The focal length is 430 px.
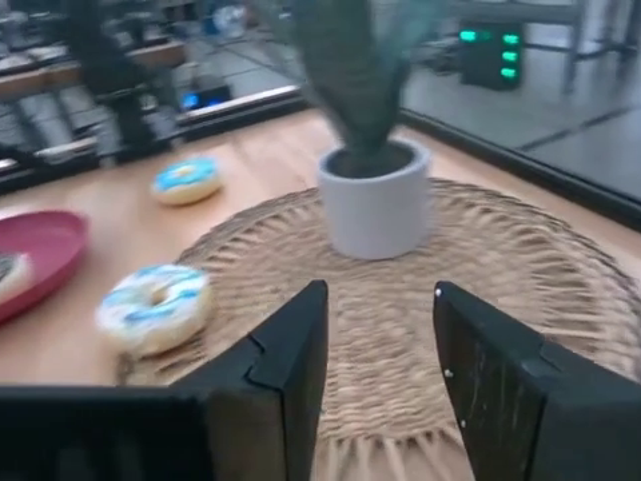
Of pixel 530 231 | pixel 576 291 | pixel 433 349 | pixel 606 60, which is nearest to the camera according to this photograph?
pixel 433 349

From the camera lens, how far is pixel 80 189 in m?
0.62

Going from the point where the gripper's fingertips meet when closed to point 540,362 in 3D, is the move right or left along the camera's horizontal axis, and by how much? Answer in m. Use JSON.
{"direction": "right", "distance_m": 0.020}

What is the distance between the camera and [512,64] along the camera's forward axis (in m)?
2.70

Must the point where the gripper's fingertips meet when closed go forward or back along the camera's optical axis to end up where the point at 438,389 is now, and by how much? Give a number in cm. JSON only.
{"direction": "forward", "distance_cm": 14.5}

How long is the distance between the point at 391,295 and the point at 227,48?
3.74 metres

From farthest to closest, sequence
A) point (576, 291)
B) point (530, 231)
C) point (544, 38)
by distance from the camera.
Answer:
point (544, 38), point (530, 231), point (576, 291)

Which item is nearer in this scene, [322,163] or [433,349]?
[433,349]

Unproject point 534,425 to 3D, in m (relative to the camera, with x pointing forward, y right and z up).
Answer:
(0.060, 0.030, -0.026)

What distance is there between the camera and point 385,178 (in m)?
0.33

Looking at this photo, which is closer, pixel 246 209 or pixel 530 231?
pixel 530 231

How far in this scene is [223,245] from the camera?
1.420ft

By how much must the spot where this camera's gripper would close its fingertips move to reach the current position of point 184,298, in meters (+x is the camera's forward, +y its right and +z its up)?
(0.213, -0.115, -0.025)

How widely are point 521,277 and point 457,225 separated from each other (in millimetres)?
89

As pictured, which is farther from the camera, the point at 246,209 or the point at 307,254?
the point at 246,209

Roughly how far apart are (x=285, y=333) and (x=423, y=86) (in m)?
3.48

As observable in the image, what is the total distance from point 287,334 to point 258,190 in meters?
0.46

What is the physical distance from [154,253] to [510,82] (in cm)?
292.3

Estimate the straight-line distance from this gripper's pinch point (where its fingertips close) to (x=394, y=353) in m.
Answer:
0.18

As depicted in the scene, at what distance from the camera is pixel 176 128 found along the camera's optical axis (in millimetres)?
733

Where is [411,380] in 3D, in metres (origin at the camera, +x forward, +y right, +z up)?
(0.262, 0.056, -0.086)

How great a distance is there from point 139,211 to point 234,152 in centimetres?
18.1

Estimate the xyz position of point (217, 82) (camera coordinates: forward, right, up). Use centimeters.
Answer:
(310.7, -74.3, 114.0)

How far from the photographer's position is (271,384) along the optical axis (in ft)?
0.21

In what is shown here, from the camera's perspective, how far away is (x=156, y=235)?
0.48 meters

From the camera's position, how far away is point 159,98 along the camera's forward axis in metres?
0.69

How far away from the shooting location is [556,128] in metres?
2.26
